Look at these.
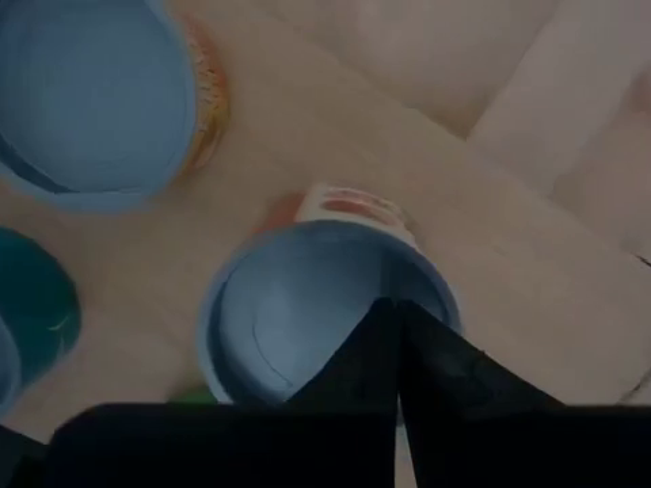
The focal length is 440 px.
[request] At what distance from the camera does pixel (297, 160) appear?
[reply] Approx. 14.8 cm.
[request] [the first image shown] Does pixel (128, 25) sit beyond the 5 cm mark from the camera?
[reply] Yes.
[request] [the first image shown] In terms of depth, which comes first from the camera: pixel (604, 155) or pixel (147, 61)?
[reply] Pixel (147, 61).
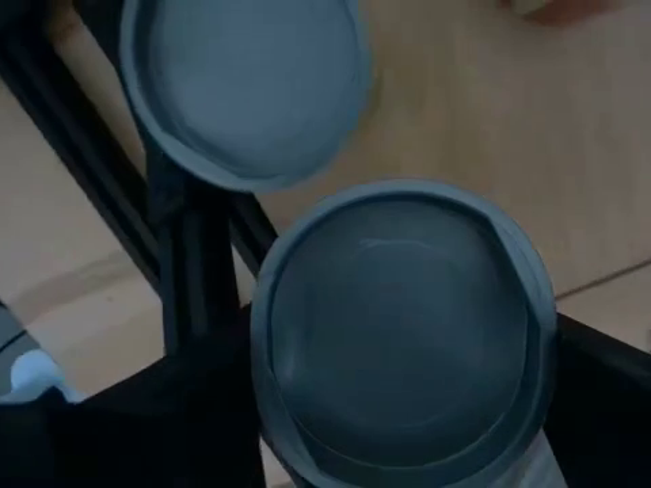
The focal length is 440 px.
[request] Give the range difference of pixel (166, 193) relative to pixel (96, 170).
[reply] Approx. -6.4 cm.
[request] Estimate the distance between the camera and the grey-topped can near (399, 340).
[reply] Approx. 9.3 cm.
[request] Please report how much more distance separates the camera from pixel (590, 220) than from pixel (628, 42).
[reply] Approx. 2.9 cm.
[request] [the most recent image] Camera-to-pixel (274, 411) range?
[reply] Approx. 8.6 cm.
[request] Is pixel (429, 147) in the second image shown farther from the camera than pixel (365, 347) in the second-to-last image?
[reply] Yes.
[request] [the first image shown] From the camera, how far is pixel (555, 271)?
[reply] Approx. 15.4 cm.
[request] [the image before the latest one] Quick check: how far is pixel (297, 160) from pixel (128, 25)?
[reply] Approx. 5.9 cm.
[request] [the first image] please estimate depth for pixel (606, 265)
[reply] Approx. 15.1 cm.
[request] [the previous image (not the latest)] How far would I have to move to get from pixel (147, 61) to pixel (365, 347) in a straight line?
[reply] Approx. 9.3 cm.
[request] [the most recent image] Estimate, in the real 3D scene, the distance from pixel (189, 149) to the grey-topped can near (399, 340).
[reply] Approx. 6.7 cm.
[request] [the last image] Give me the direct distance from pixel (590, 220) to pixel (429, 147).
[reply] Approx. 8.9 cm.
